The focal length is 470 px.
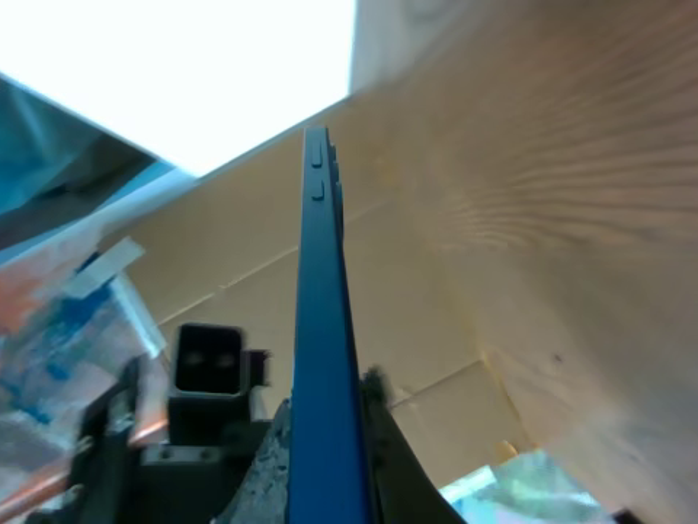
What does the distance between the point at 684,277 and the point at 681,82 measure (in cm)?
12.0

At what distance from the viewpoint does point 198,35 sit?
21.04 inches

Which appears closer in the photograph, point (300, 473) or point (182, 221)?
point (300, 473)

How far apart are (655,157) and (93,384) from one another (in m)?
1.086

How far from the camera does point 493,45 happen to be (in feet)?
1.118

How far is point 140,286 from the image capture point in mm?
1008

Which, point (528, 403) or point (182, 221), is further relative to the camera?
point (182, 221)

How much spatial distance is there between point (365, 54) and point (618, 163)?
0.467m

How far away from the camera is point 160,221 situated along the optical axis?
1005 mm

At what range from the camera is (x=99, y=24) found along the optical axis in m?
0.443

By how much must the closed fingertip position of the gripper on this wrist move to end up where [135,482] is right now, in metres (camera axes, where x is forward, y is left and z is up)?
(0.116, 0.092, -0.067)

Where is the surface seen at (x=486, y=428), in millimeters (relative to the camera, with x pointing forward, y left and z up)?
(996, -282, -344)

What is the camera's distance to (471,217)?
602 mm

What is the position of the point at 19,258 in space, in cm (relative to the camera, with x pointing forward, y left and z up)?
(99.4, 73.3, 0.8)

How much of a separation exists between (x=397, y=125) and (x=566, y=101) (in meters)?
0.425

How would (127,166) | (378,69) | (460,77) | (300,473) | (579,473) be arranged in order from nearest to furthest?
(300,473)
(460,77)
(378,69)
(579,473)
(127,166)

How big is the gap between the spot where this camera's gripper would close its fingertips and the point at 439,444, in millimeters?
987

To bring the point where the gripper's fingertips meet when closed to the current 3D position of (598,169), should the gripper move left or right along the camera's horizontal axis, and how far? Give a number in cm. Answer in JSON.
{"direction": "right", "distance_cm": 16.2}

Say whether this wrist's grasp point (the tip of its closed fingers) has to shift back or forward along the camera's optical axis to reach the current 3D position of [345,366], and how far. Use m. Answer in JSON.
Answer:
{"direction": "back", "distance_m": 0.017}

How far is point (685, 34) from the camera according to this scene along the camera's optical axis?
201 millimetres

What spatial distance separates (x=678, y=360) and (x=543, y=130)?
18.1 cm

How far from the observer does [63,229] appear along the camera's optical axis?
3.331ft

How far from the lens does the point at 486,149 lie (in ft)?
1.471

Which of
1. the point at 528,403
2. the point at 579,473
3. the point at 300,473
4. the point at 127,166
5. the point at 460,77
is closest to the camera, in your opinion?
the point at 300,473

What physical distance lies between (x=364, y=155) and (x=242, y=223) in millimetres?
297

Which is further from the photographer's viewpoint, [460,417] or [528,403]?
[460,417]

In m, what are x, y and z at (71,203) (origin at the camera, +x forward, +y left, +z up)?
(0.979, 0.601, 0.128)
